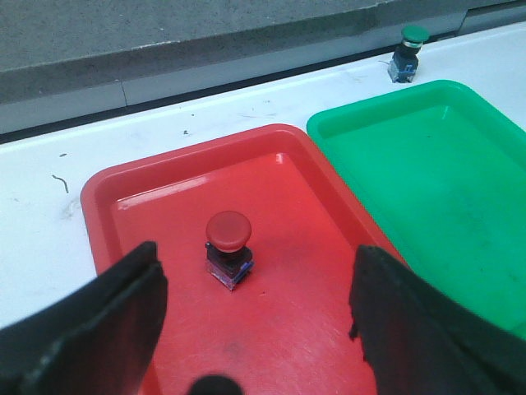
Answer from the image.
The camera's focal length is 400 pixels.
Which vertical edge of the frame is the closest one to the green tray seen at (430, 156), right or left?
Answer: right
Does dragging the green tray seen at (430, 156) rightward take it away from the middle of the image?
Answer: yes
